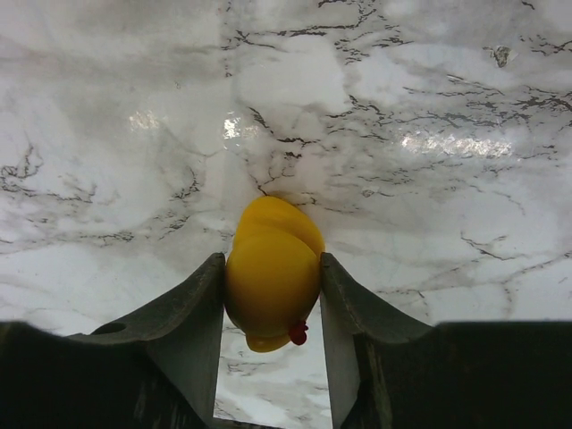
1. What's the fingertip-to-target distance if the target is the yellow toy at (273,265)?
roughly 0.02 m
